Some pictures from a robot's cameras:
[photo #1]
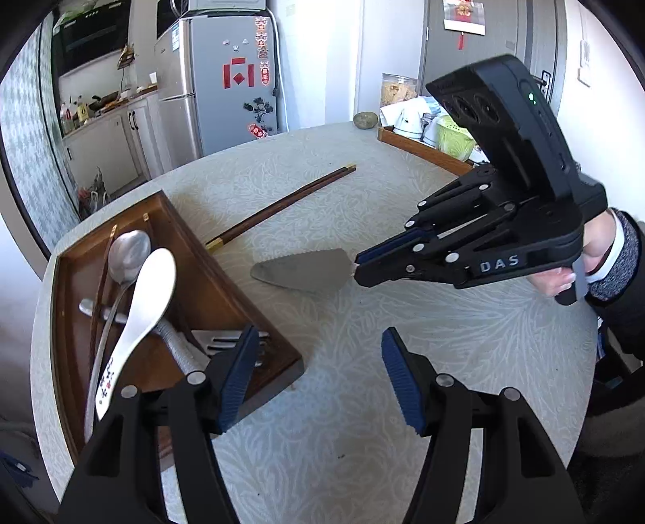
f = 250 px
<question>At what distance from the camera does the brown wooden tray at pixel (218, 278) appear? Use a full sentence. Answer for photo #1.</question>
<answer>The z-distance from the camera to the brown wooden tray at pixel (218, 278) is 16.2 centimetres.</answer>
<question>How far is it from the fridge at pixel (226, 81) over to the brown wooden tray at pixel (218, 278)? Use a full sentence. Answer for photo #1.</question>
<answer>The Euclidean distance from the fridge at pixel (226, 81) to the brown wooden tray at pixel (218, 278) measures 87.7 centimetres.</answer>
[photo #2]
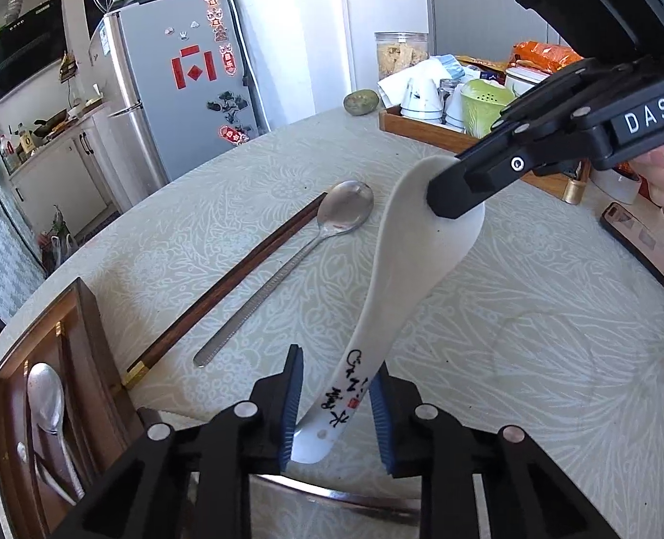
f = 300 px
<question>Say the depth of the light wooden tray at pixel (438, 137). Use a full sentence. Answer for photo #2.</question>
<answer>The camera is separated from the light wooden tray at pixel (438, 137) by 32.9 centimetres.</answer>
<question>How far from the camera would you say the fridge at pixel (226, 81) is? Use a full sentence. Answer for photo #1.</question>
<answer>The distance between the lens and the fridge at pixel (226, 81) is 65.6 centimetres.</answer>
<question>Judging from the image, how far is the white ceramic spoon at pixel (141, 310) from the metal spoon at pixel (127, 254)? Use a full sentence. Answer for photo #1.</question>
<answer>From the white ceramic spoon at pixel (141, 310) to the metal spoon at pixel (127, 254) it is 8.2 centimetres.</answer>
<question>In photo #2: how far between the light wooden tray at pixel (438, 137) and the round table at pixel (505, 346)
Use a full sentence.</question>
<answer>The light wooden tray at pixel (438, 137) and the round table at pixel (505, 346) are 28.1 centimetres apart.</answer>
